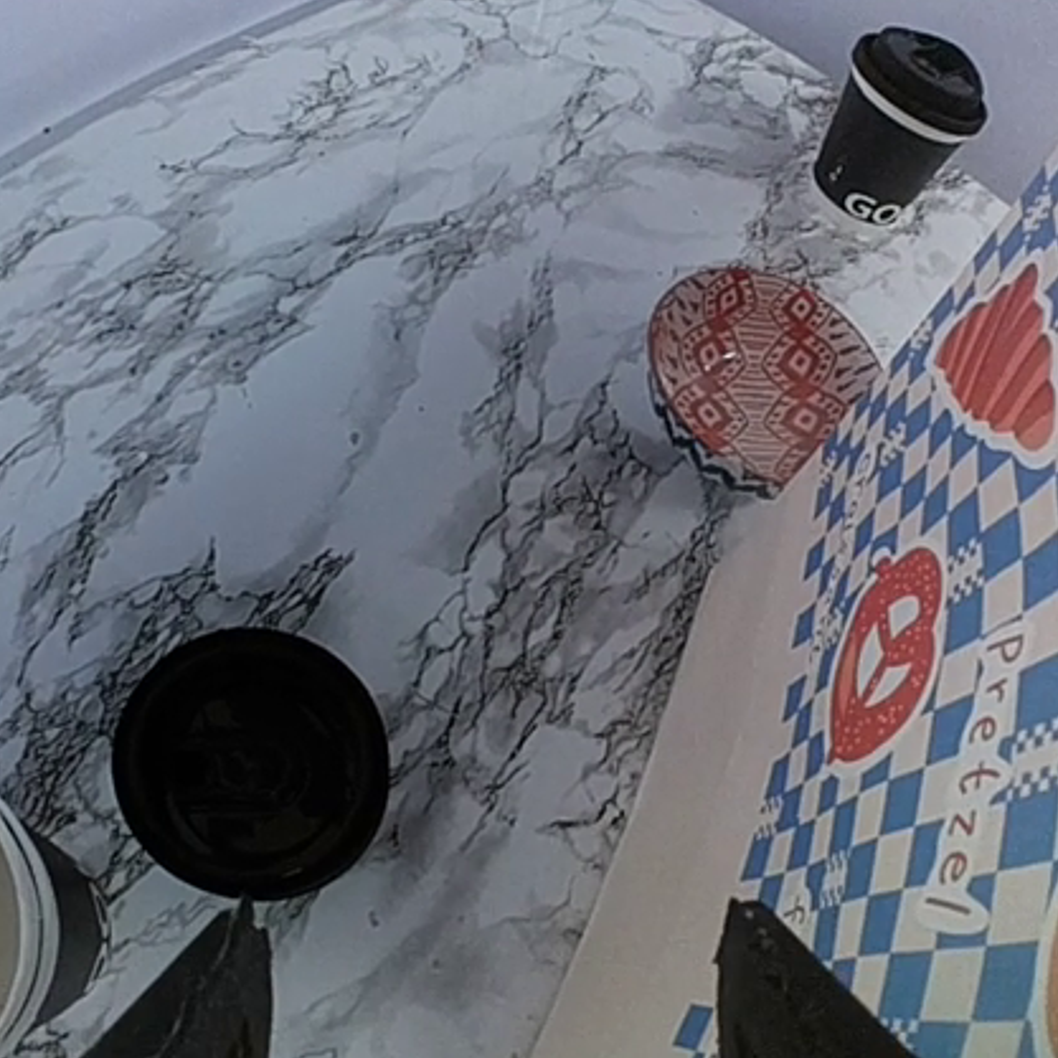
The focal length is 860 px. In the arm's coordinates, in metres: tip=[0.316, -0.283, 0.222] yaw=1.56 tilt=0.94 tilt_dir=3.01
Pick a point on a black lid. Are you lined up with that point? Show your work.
Black lid: at (252, 762)
Spot straight below the gripper: (399, 941)
Offset right in the picture: about -0.052 m
Offset up in the picture: about 0.058 m
Picture right, in the arm's axes = (cos(yaw), sin(yaw)) = (cos(1.56), sin(1.56)) = (0.011, 1.000)
Picture up, in the arm's axes = (-sin(yaw), cos(yaw)) = (-1.000, 0.011)
Move = offset right * picture right + offset up * picture up = -0.052 * (0.011, 1.000) + 0.058 * (-1.000, 0.011) = (-0.059, -0.051) m
Goal = tip + move = (0.316, -0.283) + (-0.059, -0.051) = (0.257, -0.334) m
Distance to move = sqrt((-0.059)^2 + (-0.051)^2) = 0.078 m
Lined up (within 0.02 m)? 0.078 >= 0.02, so no
